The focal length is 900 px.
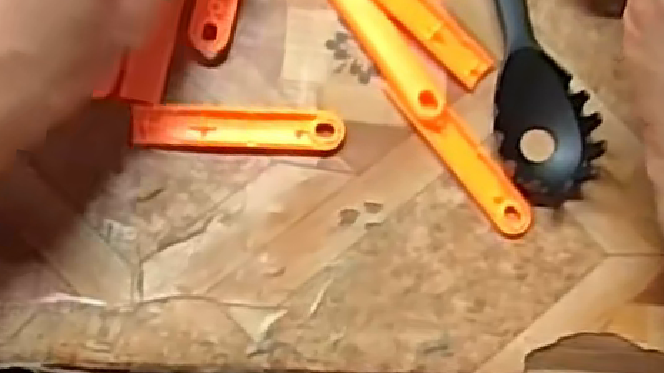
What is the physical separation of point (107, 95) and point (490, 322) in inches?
6.45

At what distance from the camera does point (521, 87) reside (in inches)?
13.74

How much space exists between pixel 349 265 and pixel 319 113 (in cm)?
5.8

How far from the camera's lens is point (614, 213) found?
351 millimetres

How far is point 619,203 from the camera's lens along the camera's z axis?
13.85 inches

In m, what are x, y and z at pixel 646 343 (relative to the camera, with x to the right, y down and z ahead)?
(0.121, 0.061, 0.342)

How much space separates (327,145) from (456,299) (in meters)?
0.075

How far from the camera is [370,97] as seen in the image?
0.347 meters

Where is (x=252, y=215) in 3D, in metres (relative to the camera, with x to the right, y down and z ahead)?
(-0.029, 0.011, 0.332)

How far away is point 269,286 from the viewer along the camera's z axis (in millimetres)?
328

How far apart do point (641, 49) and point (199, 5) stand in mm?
155

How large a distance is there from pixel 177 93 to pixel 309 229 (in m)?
0.070

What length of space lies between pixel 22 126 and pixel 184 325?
0.094 m

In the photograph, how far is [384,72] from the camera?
347 millimetres

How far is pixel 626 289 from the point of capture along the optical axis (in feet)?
1.135

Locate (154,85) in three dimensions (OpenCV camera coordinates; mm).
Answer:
(-64, -36, 334)

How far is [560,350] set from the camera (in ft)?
1.109

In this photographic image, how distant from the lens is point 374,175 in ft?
1.123
